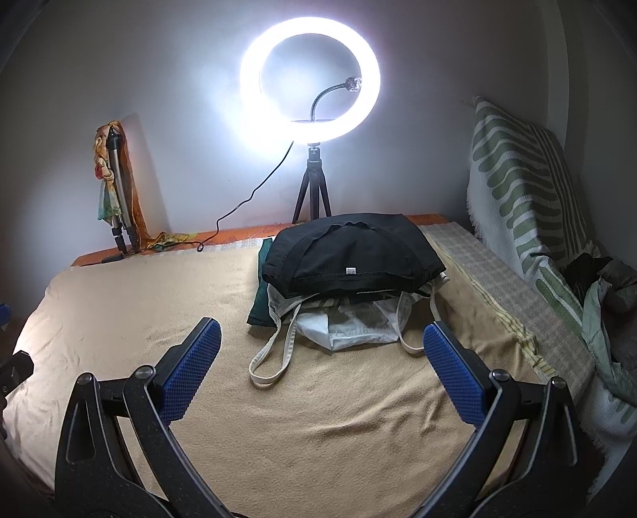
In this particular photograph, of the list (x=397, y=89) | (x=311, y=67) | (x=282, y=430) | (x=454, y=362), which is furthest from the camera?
(x=397, y=89)

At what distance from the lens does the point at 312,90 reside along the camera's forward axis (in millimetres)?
410

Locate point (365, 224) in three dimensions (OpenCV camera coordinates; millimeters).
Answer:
(74, -42, 389)

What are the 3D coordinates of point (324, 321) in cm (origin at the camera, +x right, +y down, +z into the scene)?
(0.6, 9.0, 30.2)

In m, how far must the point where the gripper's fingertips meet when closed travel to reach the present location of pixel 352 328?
0.19

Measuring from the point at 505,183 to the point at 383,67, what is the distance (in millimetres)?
425

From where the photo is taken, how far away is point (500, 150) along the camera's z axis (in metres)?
0.48

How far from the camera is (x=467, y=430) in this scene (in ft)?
0.58

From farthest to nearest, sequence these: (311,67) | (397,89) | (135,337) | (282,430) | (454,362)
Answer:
(397,89) → (311,67) → (135,337) → (282,430) → (454,362)

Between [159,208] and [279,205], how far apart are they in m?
0.31

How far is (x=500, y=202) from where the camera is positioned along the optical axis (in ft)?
1.69

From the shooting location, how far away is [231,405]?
0.22 m

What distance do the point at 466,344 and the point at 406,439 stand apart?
0.522 ft

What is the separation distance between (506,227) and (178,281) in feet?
2.53

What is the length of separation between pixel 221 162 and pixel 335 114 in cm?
26.7

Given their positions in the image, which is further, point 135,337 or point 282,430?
point 135,337

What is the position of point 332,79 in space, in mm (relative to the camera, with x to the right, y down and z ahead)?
(25, -341, 403)

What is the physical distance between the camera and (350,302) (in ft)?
1.06

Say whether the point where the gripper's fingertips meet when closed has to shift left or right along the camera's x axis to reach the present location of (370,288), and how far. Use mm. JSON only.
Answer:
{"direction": "right", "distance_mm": 65}

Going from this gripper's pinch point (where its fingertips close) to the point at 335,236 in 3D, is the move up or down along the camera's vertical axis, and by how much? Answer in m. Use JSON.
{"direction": "up", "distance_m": 0.059}

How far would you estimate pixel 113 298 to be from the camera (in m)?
0.35

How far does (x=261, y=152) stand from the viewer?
1.632ft

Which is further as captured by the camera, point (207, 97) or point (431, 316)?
point (207, 97)

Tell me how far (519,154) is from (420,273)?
0.53 meters

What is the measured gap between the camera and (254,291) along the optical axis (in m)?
0.38

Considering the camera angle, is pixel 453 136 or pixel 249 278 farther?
pixel 453 136

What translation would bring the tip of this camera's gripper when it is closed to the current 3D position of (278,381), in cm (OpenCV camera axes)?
(-4.9, 11.5, 12.1)
